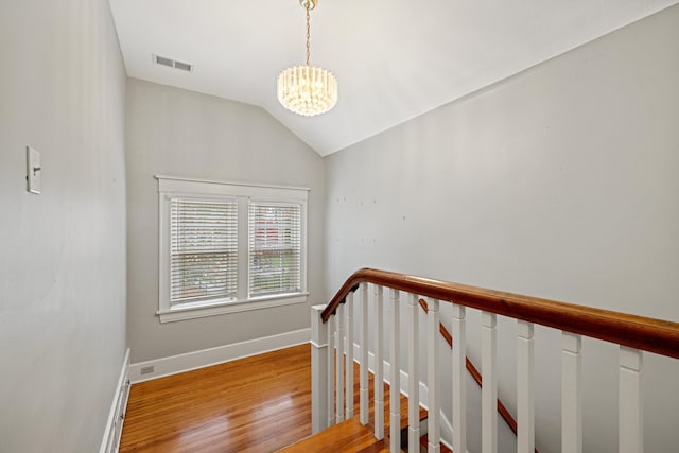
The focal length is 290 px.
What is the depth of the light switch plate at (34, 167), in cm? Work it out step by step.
Opposite edges: (33, 147), (33, 193)
Physical span ≈ 12.4 cm
Span in pixels = 193 - 147 = 46 px
Distance from the camera = focal length * physical span / span in pixels = 290 * 12.4 / 46 = 78.2 cm
